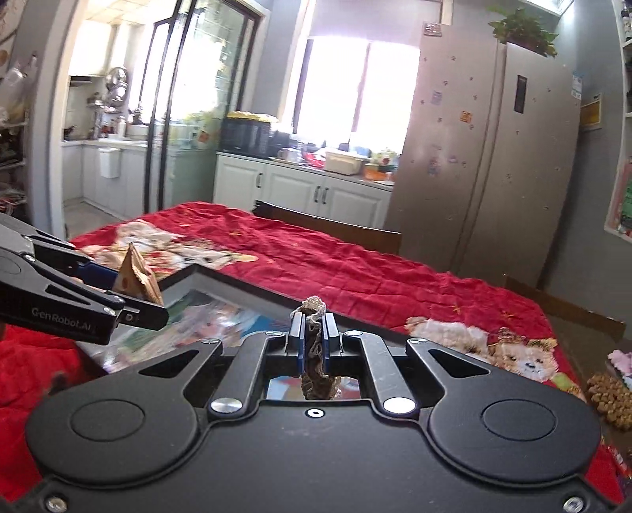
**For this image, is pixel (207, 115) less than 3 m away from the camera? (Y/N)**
Y

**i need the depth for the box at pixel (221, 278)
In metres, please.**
0.39 m

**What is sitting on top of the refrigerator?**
A green leafy plant is on top of the refrigerator.

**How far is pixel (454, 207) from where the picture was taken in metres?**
1.31 m

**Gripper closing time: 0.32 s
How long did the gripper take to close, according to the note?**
0.32 s

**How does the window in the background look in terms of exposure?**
Overexposed, bright white

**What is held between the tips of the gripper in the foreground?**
A brownish, twisted, wrapper-like item

